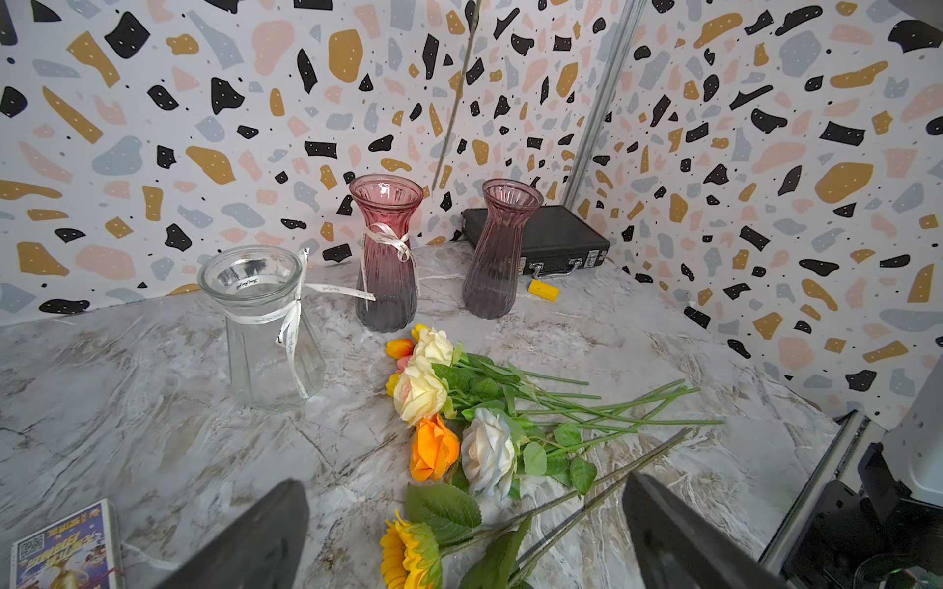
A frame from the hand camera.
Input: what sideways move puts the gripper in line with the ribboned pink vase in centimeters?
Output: left by 11.0 centimetres
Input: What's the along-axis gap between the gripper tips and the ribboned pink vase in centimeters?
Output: 38.6 centimetres
